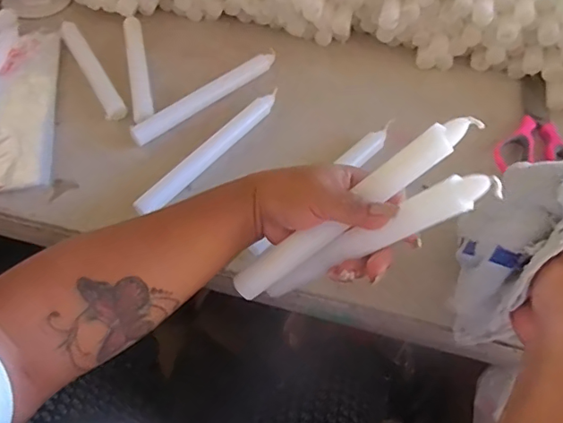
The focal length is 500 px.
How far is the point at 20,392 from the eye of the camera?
0.325 meters

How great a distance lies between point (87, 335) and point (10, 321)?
0.048 m

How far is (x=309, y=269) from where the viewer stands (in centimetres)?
38.7

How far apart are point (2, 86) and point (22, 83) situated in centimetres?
2.3

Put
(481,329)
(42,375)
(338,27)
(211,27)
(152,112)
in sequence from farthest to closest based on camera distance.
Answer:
(211,27) > (338,27) > (152,112) > (481,329) > (42,375)

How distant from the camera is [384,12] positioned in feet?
1.912

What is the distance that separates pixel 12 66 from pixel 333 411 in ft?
1.834

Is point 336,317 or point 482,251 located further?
point 336,317

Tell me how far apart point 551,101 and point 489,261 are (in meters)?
0.342

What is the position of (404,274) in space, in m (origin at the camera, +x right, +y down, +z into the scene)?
(0.108, 0.056, 0.441)

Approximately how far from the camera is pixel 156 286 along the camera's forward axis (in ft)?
1.161

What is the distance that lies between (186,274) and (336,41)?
42.9 centimetres

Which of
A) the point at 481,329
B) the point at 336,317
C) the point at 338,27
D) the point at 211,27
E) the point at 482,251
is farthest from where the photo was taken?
the point at 211,27

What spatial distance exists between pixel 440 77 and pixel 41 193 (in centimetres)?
47.9

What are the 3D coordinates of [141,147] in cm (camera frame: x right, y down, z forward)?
(-15.1, -6.9, 54.4)

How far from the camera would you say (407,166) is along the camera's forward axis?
0.352 m

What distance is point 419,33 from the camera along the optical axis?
0.628 meters

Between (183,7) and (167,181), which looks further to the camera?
(183,7)

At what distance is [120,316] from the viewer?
34.3 cm

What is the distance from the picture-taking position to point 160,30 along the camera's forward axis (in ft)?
2.300

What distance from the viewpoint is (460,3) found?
22.50 inches

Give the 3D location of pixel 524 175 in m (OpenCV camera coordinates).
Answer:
(0.175, -0.026, 0.362)

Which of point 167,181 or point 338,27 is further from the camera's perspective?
point 338,27
